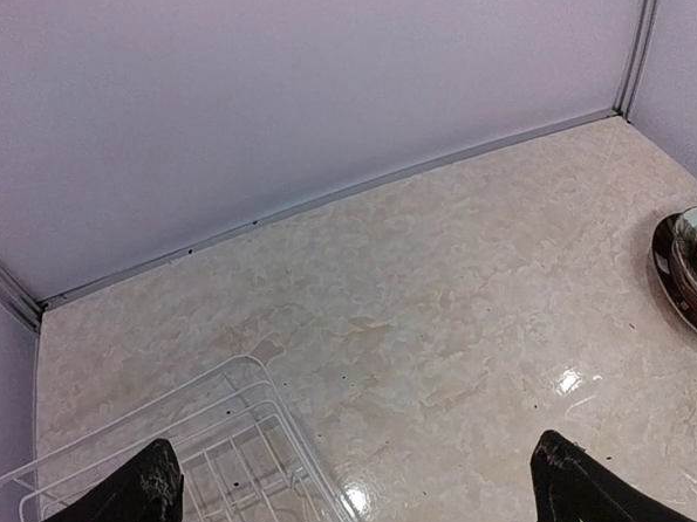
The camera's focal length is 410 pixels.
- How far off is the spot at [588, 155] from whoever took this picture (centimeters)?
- 61.0 centimeters.
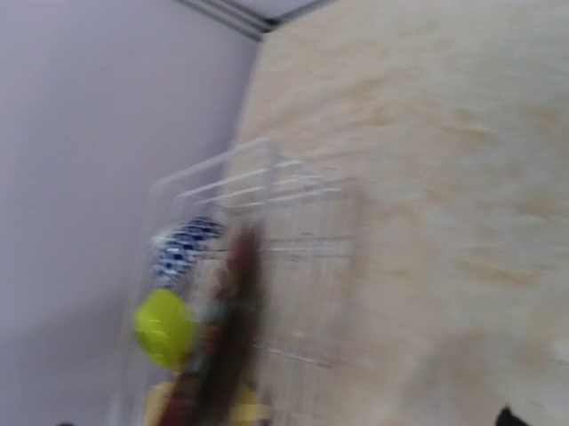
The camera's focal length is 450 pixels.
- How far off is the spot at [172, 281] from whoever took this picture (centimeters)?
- 53.6 centimeters.
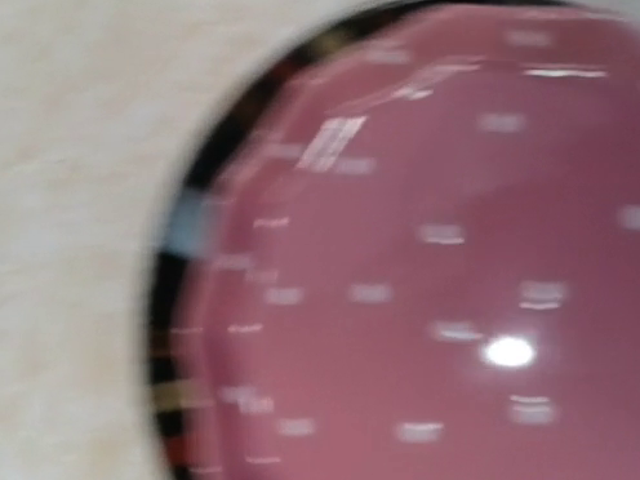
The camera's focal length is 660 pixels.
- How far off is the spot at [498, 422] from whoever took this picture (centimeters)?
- 17.6 centimeters.
